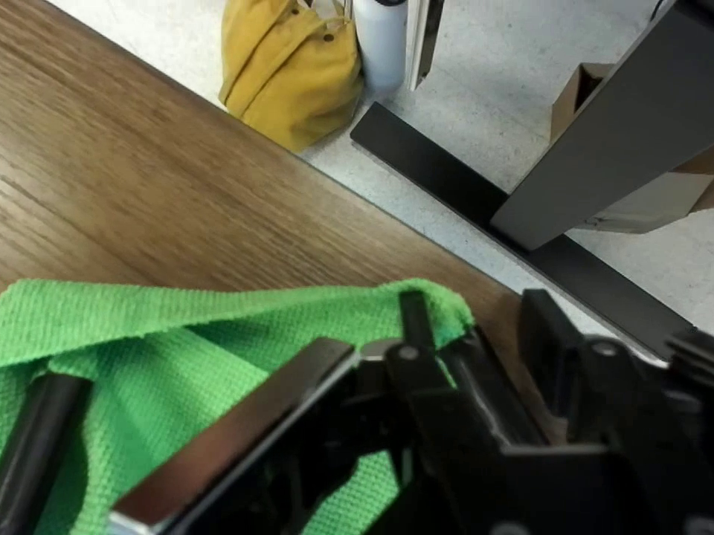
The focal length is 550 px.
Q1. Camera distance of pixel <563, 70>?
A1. Around 92.2 centimeters

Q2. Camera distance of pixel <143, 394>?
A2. Around 15.8 centimeters

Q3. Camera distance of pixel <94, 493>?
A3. Around 14.9 centimeters

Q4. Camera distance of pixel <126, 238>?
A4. Around 18.4 centimeters

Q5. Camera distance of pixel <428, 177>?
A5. Around 88.2 centimeters

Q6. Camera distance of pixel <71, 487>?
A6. Around 15.2 centimeters

